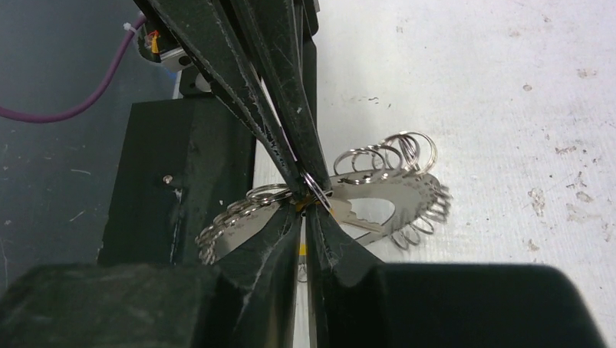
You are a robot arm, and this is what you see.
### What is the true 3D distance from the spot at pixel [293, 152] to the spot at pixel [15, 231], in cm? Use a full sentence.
The vector from the spot at pixel [293, 152] to the spot at pixel [15, 231] has a length of 34.7 centimetres.

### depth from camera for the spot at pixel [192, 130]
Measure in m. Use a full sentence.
The spot at pixel [192, 130] is at a depth of 0.323 metres.

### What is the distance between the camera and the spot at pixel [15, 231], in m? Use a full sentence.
From where the picture was taken, the spot at pixel [15, 231] is about 0.319 metres away.

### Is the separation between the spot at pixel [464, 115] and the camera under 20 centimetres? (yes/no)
No.

